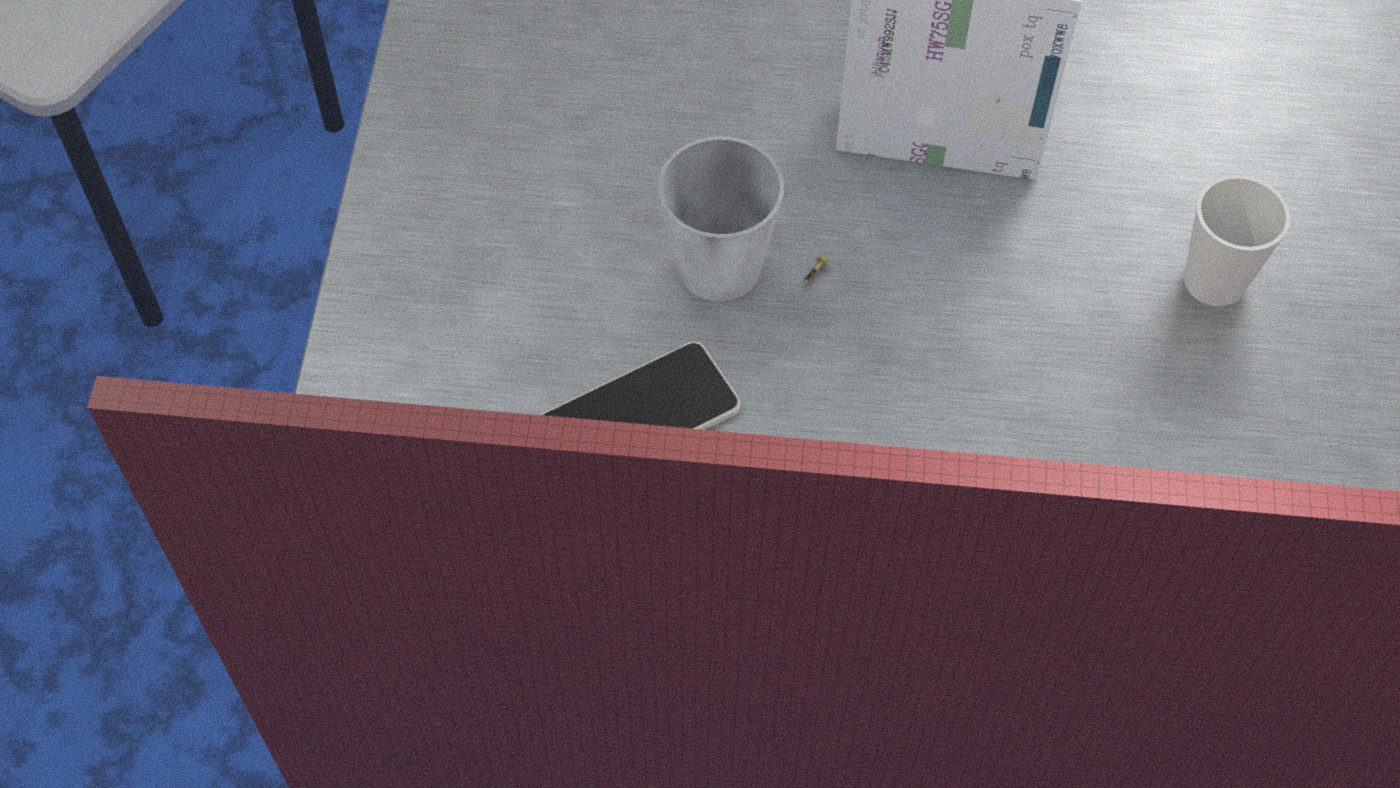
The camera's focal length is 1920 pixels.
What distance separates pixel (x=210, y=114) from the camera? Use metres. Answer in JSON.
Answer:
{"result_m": 2.67}
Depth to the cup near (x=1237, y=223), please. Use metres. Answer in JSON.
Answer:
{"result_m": 1.44}
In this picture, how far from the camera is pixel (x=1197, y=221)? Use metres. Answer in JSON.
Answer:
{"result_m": 1.39}
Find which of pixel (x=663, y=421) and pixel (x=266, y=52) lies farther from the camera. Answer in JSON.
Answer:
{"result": "pixel (x=266, y=52)"}
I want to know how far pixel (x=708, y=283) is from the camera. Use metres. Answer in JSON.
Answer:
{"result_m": 1.43}
